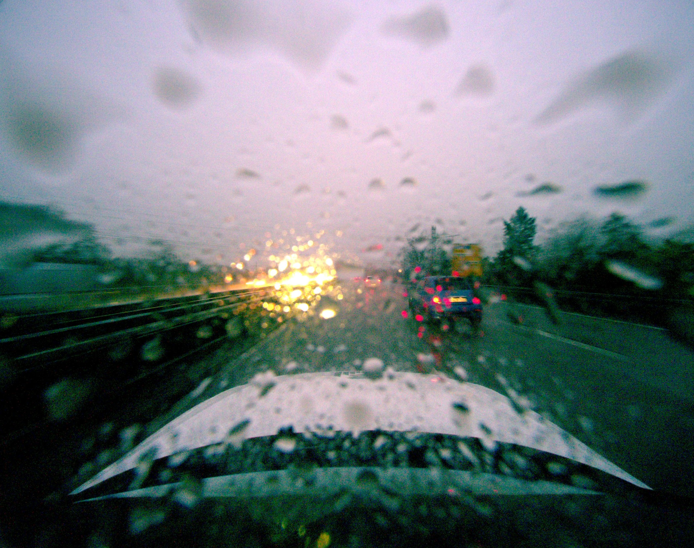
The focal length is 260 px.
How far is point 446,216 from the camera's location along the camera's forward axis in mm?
25931

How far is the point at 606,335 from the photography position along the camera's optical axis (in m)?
6.38

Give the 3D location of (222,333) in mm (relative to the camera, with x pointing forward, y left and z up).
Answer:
(6368, 3166, -1475)

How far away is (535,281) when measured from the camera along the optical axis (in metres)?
17.5

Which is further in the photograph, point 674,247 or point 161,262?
point 161,262

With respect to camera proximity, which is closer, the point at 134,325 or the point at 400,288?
the point at 134,325

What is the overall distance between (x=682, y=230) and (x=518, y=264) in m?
13.2

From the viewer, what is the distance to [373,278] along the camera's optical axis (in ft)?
89.6

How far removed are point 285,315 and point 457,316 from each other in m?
6.16

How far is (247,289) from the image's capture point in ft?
35.1

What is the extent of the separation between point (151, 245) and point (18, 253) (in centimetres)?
1361

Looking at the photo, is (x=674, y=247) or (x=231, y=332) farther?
(x=674, y=247)

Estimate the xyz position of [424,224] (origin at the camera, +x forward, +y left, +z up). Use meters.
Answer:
(26.75, -7.50, 4.89)

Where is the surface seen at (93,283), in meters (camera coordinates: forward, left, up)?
(7.22, 7.20, -0.31)

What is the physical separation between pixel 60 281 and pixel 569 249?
23354mm

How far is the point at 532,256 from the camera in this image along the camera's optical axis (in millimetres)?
28945

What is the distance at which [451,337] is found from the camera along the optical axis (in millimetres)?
6577

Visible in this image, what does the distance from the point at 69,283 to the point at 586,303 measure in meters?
19.9

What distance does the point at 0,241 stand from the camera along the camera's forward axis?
2747cm

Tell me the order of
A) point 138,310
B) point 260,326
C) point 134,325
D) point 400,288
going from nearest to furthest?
point 134,325, point 138,310, point 260,326, point 400,288

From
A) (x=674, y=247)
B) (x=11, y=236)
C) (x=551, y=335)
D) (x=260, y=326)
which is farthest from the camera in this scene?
(x=11, y=236)

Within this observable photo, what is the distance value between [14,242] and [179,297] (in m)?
39.0

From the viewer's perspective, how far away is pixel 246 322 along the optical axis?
821cm
